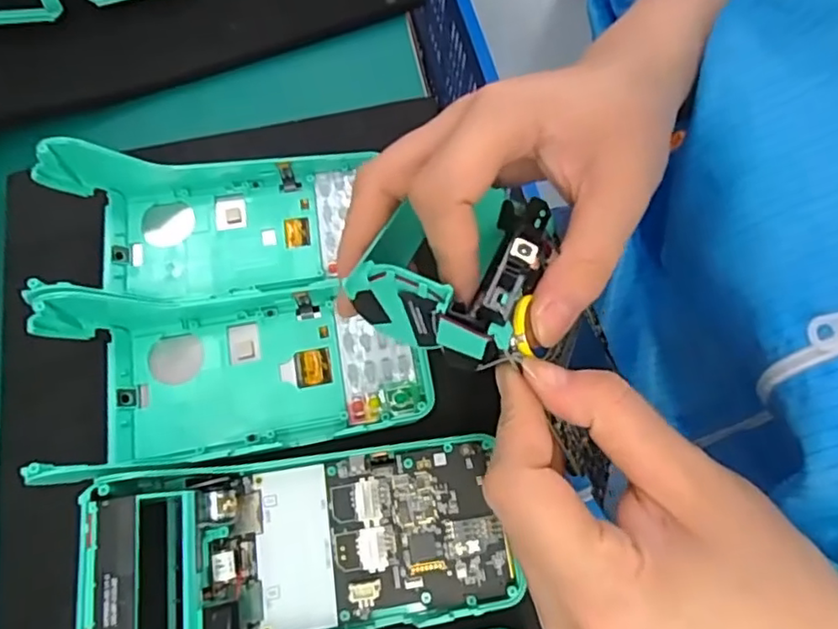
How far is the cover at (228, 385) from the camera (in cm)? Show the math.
Edge pixels: (33, 336), (389, 338)
Physical span ~ 16.4 cm
Span in pixels = sqrt((389 - 33)**2 + (338 - 336)**2) = 356 px
Focal length ~ 610 px
Depth = focal length * physical span / span in pixels = 610 * 16.4 / 356 = 28.1 cm
